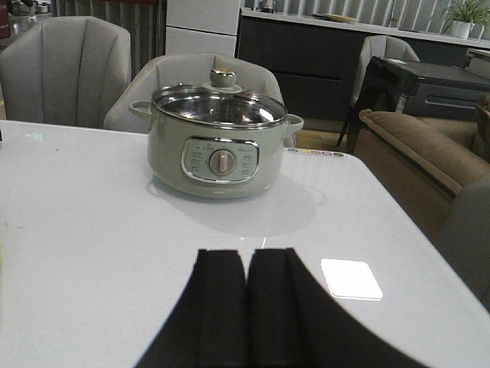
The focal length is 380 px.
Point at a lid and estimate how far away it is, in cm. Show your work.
Location: (239, 109)
Edges: (154, 105), (284, 108)
Span in pixels = √((284 - 154)² + (108 - 105)²) = 130 px
Real span ≈ 22.8 cm
Depth = focal length × real span / span in pixels = 380 × 22.8 / 130 = 66.6 cm
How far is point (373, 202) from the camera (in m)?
0.714
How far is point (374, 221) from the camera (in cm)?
64.9
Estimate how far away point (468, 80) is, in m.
1.799
